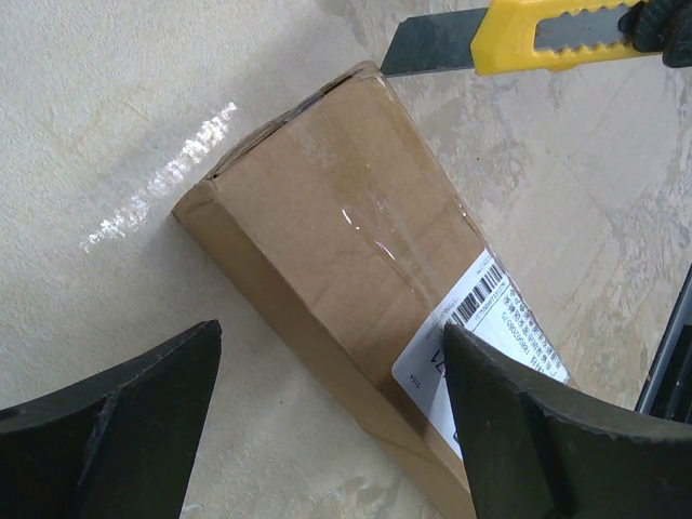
need to line the fingers up with the white label, which way, left or right? Tell me briefly.
That's right.
Looking down the gripper's axis, how far ahead of the tips is the slim yellow utility knife? Tell me briefly.
That'd be 51 mm.
Along the approach direction, how far must the gripper still advance to reach the white label? Tell me briefly.
15 mm from the fingertips.
Relative to my fingertips, how far to the side is the slim yellow utility knife? Reply in plain English.
56 mm to the right to line up with the slim yellow utility knife.
Robot, how far are your fingertips from the box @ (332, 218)? Tell me briefly.
The fingertips are 43 mm from the box.
